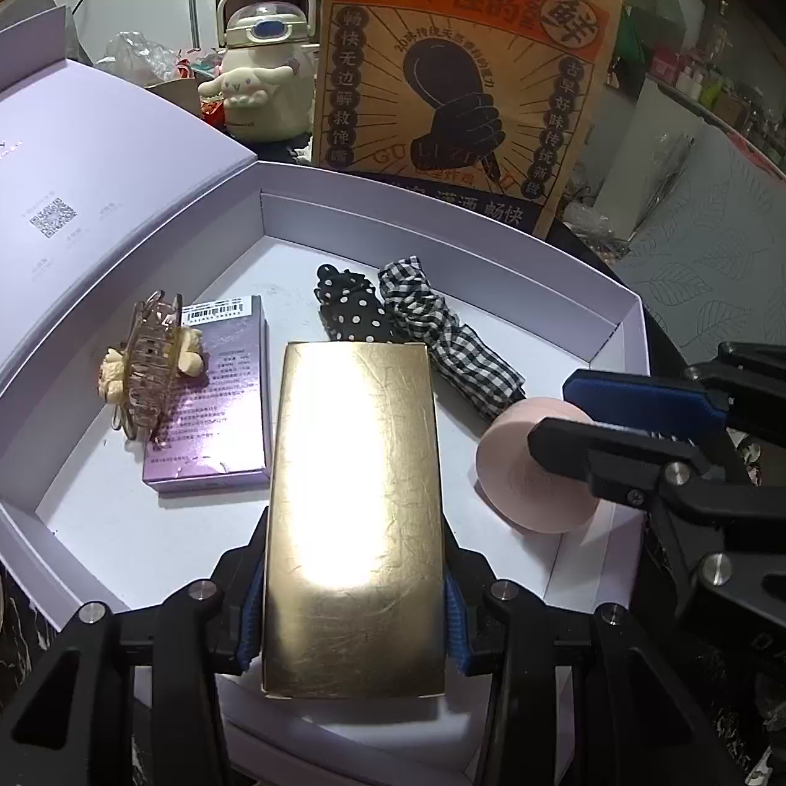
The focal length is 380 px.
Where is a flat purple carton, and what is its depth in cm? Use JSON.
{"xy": [216, 433], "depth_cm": 14.0}
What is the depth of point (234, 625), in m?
0.068
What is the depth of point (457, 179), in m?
0.180
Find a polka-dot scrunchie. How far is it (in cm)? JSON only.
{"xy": [353, 311], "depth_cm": 16.0}
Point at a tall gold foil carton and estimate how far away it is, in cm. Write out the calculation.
Position in the image: (353, 496)
Opposite edges: (269, 520), (441, 520)
Size in the image = 441 - 269 = 172 px
Physical size ≈ 4.3 cm
Distance = focal length · physical size / size in the image = 380 · 4.3 / 172 = 9.5 cm
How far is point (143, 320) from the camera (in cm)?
12.7
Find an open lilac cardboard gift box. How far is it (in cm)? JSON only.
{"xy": [617, 322], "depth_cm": 15.5}
